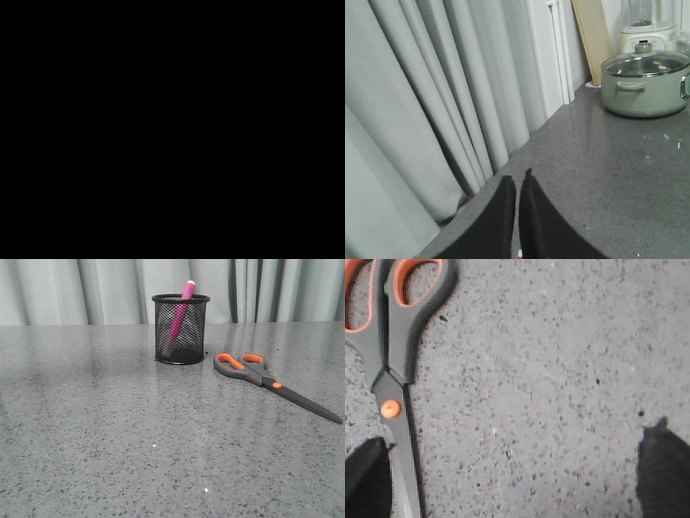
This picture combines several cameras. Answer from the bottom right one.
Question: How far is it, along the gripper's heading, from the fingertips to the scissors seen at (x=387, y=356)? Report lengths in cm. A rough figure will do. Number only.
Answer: 16

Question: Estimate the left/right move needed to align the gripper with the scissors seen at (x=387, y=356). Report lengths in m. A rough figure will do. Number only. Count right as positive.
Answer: -0.07

